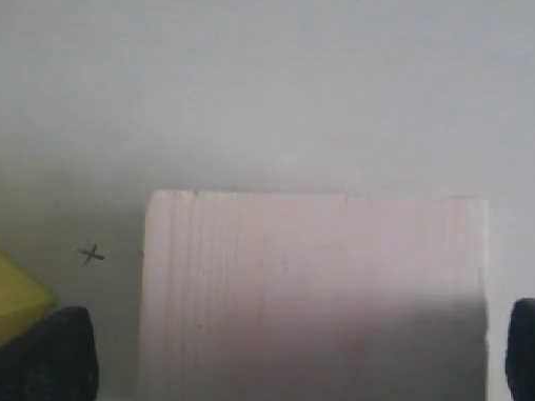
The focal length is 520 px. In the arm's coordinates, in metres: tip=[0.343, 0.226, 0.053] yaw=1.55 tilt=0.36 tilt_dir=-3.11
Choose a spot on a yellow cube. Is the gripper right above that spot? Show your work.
Yellow cube: pixel (3, 301)
Where the gripper would land: (302, 342)
Error right in the image ≈ -0.098 m
Error up in the image ≈ -0.003 m
Image right, in the arm's axes = (cos(yaw), sin(yaw)) = (cos(1.55), sin(1.55)) = (0.021, 1.000)
Image up, in the arm's axes = (-sin(yaw), cos(yaw)) = (-1.000, 0.021)
Move = error right × image right + error up × image up = -0.098 × (0.021, 1.000) + (-0.003) × (-1.000, 0.021) = (0.001, -0.098) m
Target = tip + move = (0.343, 0.226) + (0.001, -0.098) = (0.344, 0.128) m
Length of the move = √(0.001² + (-0.098)²) = 0.098 m
Lined up (within 0.02 m)? 0.098 ≥ 0.02, so no
